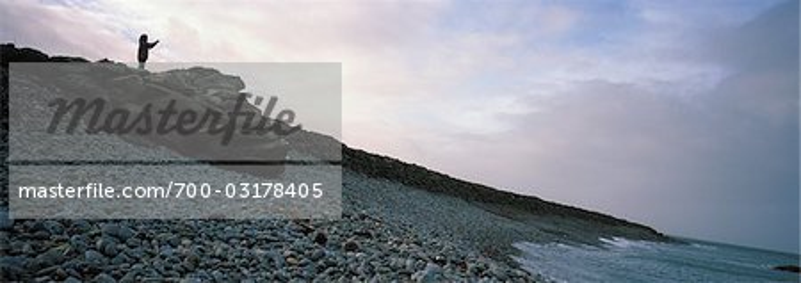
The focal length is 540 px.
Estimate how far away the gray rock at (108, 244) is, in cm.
734.2
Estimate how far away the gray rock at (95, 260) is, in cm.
690.2
